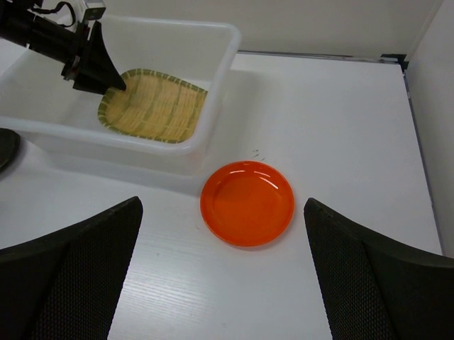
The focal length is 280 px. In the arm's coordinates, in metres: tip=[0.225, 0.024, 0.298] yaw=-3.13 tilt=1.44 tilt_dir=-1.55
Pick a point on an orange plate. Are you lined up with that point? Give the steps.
Orange plate: at (246, 198)
Going straight down, the gripper lands at: (243, 291)
Error right in the picture: about 0.007 m
Error up in the picture: about 0.143 m
Picture right, in the arm's axes = (cos(yaw), sin(yaw)) = (cos(-3.13), sin(-3.13)) = (-1.000, -0.012)
Picture up, in the arm's axes = (-sin(yaw), cos(yaw)) = (0.012, -1.000)
Move = error right * picture right + error up * picture up = 0.007 * (-1.000, -0.012) + 0.143 * (0.012, -1.000) = (-0.005, -0.143) m
Target = tip + move = (0.225, 0.024) + (-0.005, -0.143) = (0.220, -0.119) m
Length of the move = sqrt((-0.005)^2 + (-0.143)^2) = 0.143 m
Lined up (within 0.02 m)? 0.143 >= 0.02, so no
